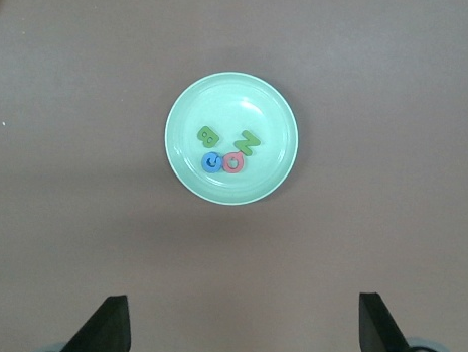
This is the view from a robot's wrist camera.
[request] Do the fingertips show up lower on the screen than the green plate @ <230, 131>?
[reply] yep
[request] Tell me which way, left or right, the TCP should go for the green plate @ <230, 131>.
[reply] left
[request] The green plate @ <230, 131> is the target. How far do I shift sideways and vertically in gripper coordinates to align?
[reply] 45 mm to the left; 51 mm up
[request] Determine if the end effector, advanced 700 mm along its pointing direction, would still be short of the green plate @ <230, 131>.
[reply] nope
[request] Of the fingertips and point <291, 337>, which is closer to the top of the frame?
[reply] the fingertips
